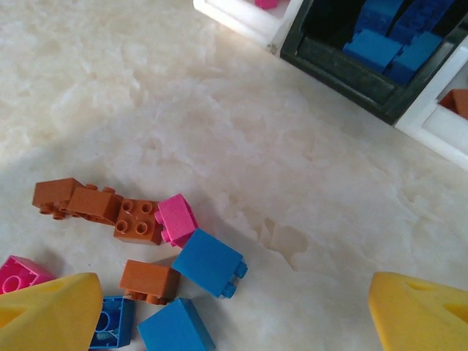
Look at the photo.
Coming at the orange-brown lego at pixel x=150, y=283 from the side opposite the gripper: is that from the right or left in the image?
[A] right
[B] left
[B]
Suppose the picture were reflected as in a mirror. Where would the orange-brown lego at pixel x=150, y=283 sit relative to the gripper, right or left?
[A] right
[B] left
[A]
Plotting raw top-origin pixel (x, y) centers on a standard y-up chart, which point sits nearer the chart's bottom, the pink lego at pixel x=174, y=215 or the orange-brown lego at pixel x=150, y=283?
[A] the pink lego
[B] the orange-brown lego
[A]
